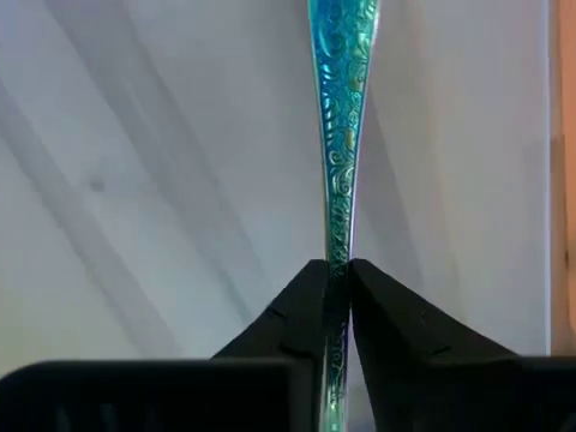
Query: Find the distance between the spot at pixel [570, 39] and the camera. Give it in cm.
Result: 15.0 centimeters
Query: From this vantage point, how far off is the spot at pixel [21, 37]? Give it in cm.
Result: 14.5 centimeters
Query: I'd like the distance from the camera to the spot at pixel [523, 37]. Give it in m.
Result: 0.151 meters
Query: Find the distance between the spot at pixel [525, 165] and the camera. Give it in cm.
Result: 17.3 centimeters
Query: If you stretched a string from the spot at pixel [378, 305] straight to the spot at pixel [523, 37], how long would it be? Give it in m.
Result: 0.138 meters
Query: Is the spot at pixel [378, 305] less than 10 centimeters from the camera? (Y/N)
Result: Y
